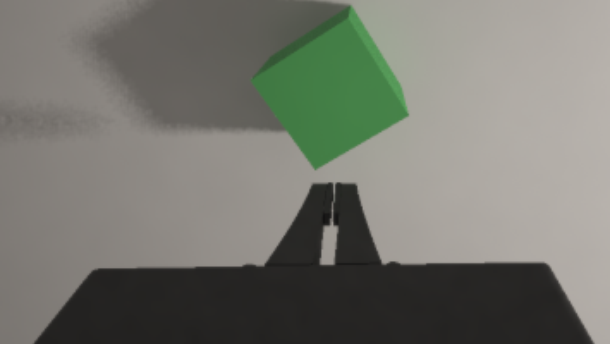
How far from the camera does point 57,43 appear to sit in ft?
0.767

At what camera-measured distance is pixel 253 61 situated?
22.6 cm

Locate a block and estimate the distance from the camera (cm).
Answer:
(332, 88), 18.3 cm

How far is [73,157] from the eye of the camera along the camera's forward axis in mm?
257

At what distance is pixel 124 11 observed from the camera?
0.224 metres

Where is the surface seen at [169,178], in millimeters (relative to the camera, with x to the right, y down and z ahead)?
(-65, 2, 257)

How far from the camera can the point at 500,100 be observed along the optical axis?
0.723 ft

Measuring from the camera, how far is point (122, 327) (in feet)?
0.347

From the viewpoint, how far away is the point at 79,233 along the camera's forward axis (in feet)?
0.905

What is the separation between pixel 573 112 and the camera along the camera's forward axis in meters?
0.218
